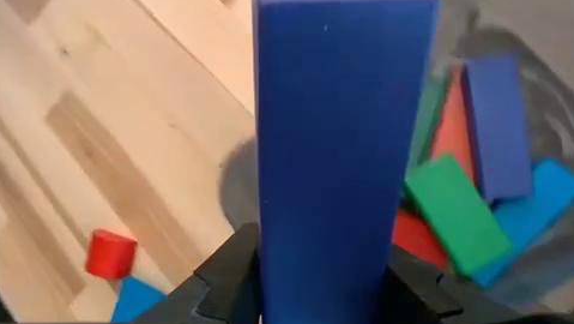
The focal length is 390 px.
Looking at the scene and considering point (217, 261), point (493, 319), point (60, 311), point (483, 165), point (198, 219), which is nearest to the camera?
point (493, 319)

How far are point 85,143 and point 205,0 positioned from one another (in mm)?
152

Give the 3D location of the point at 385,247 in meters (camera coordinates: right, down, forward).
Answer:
(0.019, 0.017, 0.076)

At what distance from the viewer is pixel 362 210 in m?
0.07

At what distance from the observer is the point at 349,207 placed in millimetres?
71

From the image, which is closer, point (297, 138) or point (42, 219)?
point (297, 138)

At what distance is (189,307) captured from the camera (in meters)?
0.06

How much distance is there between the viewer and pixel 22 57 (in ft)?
1.12

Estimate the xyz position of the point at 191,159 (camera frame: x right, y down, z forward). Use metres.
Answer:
(-0.072, -0.002, 0.290)

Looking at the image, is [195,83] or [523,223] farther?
[195,83]

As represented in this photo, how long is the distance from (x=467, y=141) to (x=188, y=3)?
0.735ft

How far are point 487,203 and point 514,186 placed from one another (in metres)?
0.02

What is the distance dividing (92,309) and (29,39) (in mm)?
245

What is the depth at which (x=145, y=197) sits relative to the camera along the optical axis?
11.70 inches

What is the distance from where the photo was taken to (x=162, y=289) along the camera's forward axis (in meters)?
0.29

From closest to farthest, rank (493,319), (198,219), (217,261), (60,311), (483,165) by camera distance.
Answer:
(493,319) < (217,261) < (483,165) < (198,219) < (60,311)

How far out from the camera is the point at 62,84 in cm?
32.8

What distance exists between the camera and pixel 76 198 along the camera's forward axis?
0.31 meters

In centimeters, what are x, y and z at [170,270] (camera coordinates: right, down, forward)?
(-8.8, 8.2, 28.6)

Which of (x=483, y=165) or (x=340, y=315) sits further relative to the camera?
(x=483, y=165)

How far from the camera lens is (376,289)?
0.08 meters

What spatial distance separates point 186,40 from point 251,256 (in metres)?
0.25

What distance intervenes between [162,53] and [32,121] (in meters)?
0.14
